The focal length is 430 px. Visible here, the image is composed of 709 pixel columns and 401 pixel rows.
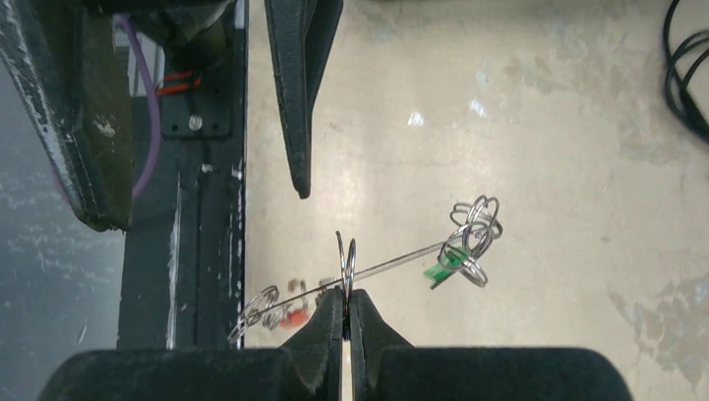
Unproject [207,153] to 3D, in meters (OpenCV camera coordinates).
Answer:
(-0.148, -0.047, 0.430)

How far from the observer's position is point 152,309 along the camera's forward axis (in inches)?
15.28

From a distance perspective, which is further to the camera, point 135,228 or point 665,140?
point 665,140

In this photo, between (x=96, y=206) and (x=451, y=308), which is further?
(x=451, y=308)

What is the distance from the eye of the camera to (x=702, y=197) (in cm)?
45.9

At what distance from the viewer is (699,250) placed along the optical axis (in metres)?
0.44

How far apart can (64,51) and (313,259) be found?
33.3 centimetres

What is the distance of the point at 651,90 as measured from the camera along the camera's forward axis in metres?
0.49

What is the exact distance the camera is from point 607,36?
0.50m

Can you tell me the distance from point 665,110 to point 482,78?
21.3 centimetres

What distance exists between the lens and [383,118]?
0.46 metres

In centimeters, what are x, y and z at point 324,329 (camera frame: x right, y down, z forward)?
(-0.7, 2.9, 9.4)

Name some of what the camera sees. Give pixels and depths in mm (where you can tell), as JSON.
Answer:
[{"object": "keyring", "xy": [401, 258]}, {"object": "green key", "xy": [438, 271], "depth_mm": 419}, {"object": "blurred red key", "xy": [299, 315]}]

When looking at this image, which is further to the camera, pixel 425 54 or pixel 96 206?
pixel 425 54

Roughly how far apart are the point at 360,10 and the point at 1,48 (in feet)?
1.45

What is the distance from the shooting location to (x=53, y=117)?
0.09 meters

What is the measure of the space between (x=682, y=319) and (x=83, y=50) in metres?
0.54

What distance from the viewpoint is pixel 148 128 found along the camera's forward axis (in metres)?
0.43
